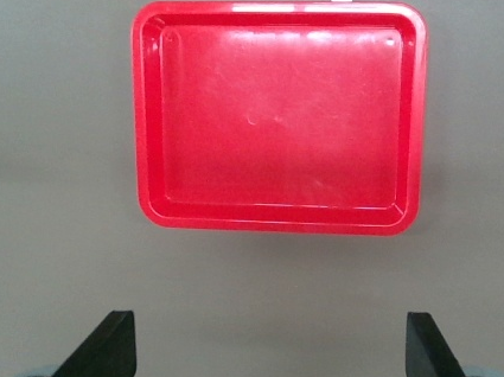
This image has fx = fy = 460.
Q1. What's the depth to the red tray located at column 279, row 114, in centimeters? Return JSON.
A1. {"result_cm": 58.0}

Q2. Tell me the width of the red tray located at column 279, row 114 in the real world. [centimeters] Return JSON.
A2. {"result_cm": 34.9}

